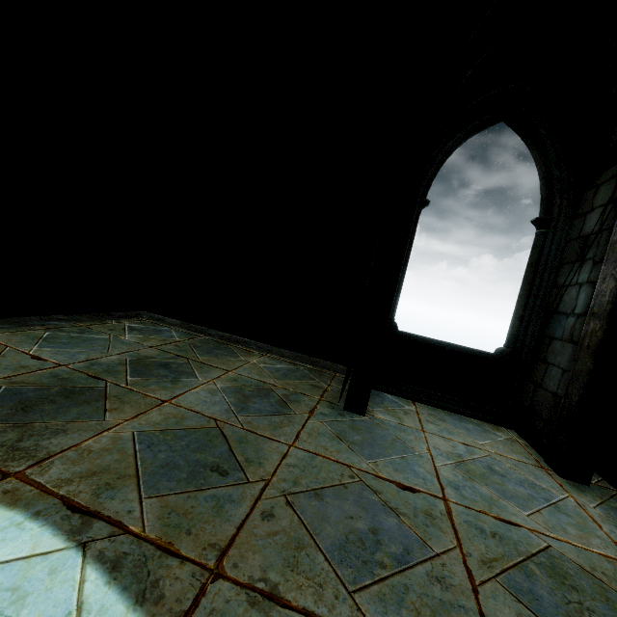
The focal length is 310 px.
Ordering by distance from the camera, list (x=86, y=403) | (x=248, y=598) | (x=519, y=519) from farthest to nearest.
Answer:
(x=86, y=403) > (x=519, y=519) > (x=248, y=598)

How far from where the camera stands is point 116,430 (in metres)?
2.21

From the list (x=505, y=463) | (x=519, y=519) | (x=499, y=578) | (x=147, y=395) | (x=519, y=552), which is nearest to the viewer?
(x=499, y=578)

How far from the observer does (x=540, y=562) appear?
1.86 meters

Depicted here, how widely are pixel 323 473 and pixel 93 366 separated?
2581mm

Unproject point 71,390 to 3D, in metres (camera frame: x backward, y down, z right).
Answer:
(-2.62, 0.70, -2.01)

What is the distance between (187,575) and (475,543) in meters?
1.68

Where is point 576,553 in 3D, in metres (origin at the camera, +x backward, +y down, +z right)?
(-2.00, 1.59, 1.74)

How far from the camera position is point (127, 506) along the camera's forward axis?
1597 mm

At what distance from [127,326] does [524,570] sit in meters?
5.42

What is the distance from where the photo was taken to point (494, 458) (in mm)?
3152

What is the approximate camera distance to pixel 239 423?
2.70 metres

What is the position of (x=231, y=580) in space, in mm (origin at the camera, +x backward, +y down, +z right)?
(-1339, 1182, -333)

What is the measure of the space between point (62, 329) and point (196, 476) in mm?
3505

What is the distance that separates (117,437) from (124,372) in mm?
1251

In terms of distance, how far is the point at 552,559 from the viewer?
6.24ft

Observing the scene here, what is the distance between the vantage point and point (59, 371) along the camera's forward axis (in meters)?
2.91

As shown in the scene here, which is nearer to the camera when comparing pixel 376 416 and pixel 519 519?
pixel 519 519

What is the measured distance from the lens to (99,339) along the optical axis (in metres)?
4.05

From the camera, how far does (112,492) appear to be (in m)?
1.67

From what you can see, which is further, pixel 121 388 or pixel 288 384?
pixel 288 384

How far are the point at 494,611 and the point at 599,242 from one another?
12.1ft

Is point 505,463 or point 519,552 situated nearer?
point 519,552
